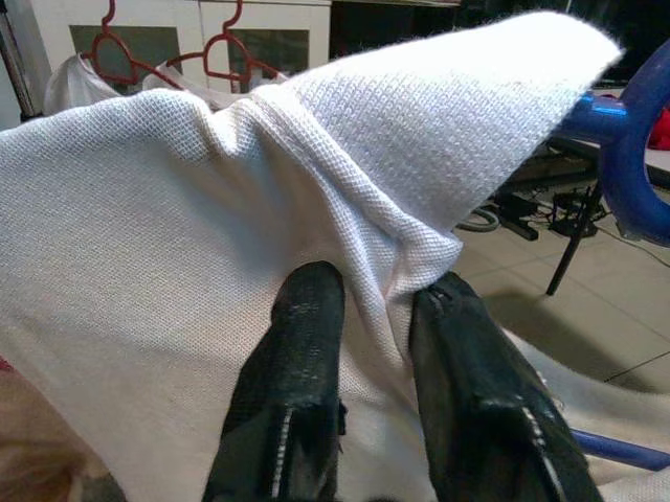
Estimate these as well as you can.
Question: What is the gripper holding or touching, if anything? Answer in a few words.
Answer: White knitted fabric

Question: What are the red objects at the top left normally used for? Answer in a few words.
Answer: Hanging up clothes

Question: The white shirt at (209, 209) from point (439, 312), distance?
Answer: 54 millimeters

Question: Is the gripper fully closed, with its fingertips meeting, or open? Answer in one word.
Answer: Open

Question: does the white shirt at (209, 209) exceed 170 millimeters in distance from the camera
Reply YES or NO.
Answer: NO

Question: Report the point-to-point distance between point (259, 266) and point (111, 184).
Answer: 37 millimeters

